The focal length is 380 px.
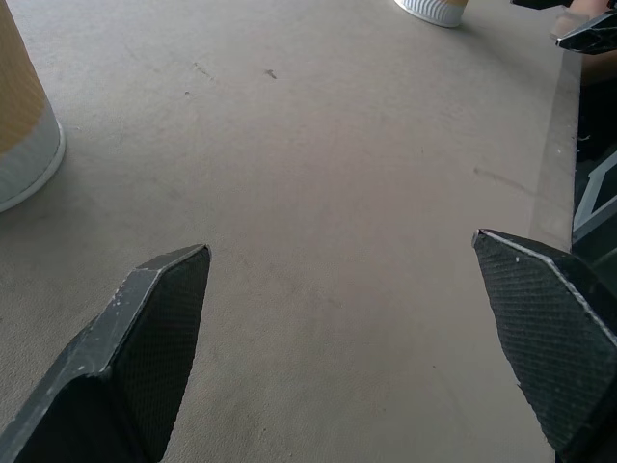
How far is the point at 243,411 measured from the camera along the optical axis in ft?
0.36

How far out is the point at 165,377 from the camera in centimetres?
7.1

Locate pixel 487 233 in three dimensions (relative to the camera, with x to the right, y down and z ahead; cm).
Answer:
(4.6, 0.0, 9.8)

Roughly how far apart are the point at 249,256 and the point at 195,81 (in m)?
0.11

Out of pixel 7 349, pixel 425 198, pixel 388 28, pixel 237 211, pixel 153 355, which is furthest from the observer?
pixel 388 28

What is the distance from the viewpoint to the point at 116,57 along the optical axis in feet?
0.63

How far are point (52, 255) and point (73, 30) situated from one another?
0.461ft

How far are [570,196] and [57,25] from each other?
30.2cm

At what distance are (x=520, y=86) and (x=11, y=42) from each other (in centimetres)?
33.2

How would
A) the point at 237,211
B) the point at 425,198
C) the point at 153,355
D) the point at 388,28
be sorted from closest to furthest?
the point at 153,355
the point at 237,211
the point at 425,198
the point at 388,28

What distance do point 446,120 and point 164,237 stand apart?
187 mm

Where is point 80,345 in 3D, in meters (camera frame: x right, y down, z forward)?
(-0.037, 0.018, 0.060)

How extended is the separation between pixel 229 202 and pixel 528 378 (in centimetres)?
11.7

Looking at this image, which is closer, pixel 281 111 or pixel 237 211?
pixel 237 211

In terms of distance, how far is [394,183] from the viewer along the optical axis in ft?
0.62

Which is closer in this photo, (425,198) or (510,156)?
(425,198)

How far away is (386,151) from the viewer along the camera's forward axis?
202 millimetres

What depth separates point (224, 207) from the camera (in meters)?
0.15

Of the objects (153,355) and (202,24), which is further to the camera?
(202,24)

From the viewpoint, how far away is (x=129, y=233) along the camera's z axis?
13.6 centimetres

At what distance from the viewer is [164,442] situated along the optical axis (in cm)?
7.2

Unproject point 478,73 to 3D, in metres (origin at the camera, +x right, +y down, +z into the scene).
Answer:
(0.135, -0.128, 0.300)

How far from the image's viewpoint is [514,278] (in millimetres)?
83
